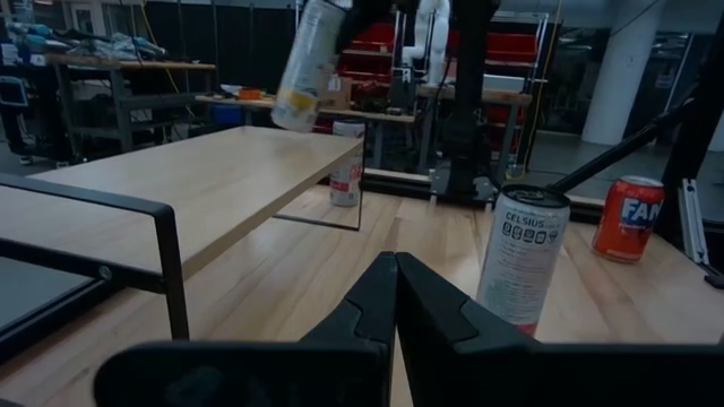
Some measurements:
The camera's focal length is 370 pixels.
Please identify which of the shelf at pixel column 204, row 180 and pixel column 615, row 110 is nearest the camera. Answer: The shelf at pixel column 204, row 180 is nearer the lens.
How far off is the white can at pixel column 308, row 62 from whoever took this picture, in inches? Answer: 17.2 inches or so.
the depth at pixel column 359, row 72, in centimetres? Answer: Close to 340.3 centimetres.
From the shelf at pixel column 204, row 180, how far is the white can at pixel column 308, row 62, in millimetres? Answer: It comes to 205 millimetres.
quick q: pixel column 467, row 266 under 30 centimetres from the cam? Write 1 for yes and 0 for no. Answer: 0
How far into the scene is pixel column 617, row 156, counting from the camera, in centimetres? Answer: Depth: 66.2 centimetres.
